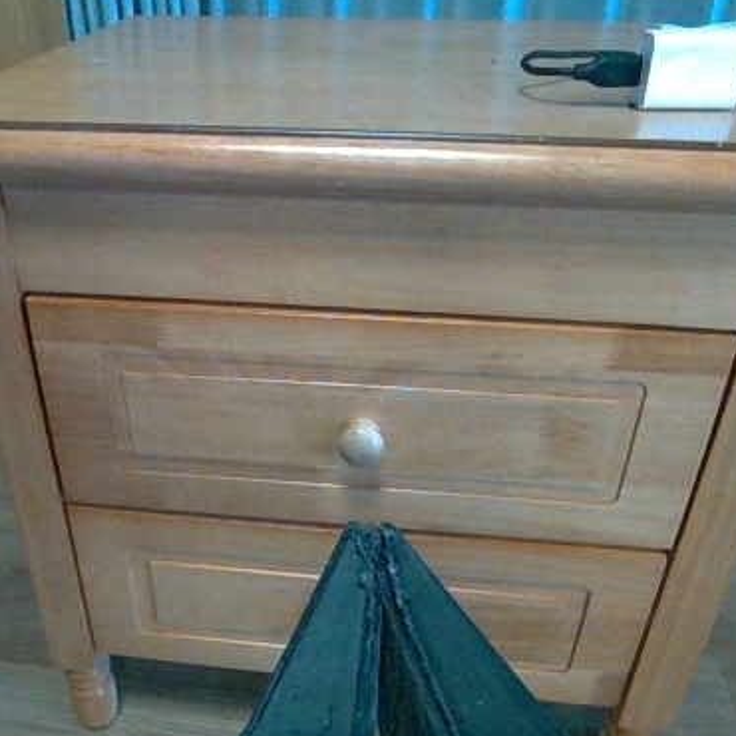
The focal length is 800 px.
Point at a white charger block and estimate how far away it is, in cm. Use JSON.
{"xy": [693, 66], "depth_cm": 39.2}
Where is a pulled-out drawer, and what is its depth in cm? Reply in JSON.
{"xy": [440, 424], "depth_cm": 43.9}
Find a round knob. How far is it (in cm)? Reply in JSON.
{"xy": [361, 444], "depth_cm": 43.1}
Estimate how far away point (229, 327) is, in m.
0.42
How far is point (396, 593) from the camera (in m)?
0.08
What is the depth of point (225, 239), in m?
0.40
